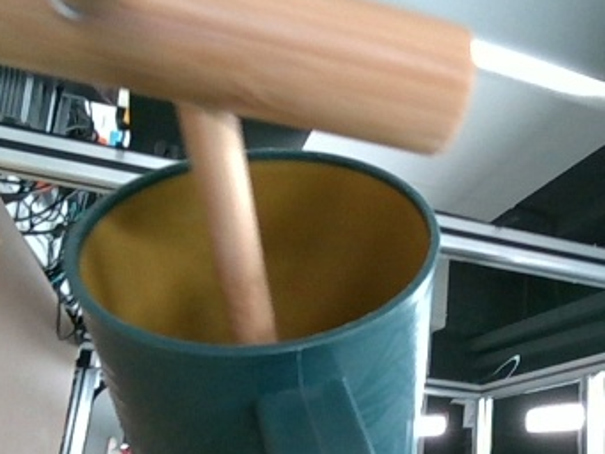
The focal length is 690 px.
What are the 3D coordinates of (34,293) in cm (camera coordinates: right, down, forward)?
(-46.1, 11.9, 124.5)

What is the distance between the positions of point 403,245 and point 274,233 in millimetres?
40

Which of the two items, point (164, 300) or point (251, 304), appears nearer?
point (251, 304)

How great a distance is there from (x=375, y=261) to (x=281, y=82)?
3.31 inches

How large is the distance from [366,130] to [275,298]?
93mm

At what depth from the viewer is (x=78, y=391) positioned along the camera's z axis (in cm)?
217.6

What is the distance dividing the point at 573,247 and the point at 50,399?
47.65 inches

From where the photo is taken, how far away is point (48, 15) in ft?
0.367

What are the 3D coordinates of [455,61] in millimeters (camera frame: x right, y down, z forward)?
(27, -29, 122)

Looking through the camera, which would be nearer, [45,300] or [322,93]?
[322,93]

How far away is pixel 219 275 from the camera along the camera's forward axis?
0.491 ft

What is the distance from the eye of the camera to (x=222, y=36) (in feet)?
0.376

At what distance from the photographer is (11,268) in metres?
1.065

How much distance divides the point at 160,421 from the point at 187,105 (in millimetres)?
64

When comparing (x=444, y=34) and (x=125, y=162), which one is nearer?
(x=444, y=34)

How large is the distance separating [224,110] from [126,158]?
0.662 meters

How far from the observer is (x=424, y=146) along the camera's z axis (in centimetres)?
12.7

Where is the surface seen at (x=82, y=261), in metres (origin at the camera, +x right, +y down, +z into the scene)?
(-0.047, 0.008, 0.153)

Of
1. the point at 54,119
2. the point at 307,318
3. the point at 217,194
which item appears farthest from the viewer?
the point at 54,119

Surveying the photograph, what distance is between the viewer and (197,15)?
0.373 feet

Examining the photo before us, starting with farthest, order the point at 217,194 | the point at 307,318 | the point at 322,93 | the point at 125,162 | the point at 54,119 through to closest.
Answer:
the point at 54,119 → the point at 125,162 → the point at 307,318 → the point at 217,194 → the point at 322,93

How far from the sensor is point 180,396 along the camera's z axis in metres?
0.137

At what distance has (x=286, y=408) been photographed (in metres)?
0.131
